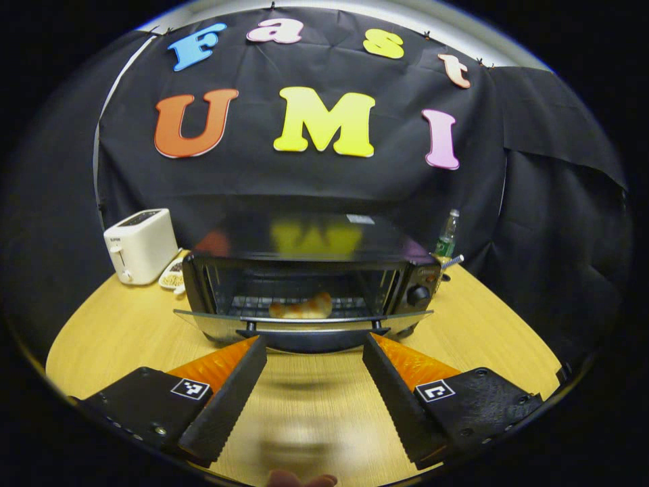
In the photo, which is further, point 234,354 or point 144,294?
point 144,294

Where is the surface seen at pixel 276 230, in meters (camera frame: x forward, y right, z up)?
(0.293, -0.067, 0.021)

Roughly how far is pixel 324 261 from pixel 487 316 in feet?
1.347

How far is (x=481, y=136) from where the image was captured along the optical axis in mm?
642

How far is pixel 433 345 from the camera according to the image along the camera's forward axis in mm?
288

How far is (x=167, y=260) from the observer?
0.460m

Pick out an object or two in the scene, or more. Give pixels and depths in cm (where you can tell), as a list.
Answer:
- white toaster (138, 245): 33.4 cm
- electric oven (309, 283)
- clear plastic bottle (447, 236)
- wooden bench (114, 332)

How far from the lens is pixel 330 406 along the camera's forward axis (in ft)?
0.614

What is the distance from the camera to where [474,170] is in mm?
695

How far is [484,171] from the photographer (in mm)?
681

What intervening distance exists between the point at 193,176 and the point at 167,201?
128 millimetres

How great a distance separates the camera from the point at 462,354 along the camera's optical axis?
0.260m

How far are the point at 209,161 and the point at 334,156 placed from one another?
0.379m

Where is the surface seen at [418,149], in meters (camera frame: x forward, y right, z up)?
(0.630, 0.322, 0.367)

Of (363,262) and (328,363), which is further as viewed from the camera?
(328,363)

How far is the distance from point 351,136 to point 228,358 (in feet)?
2.234

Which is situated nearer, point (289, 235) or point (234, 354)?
point (234, 354)

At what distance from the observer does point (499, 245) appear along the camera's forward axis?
740 millimetres
